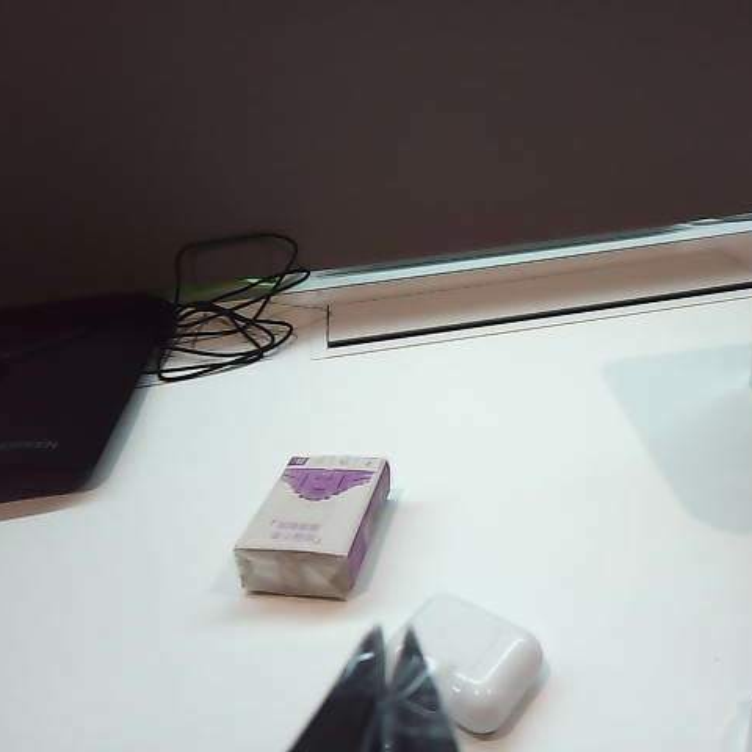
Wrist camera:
Relative to my fingers, the purple-and-white box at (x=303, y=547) is on my left.
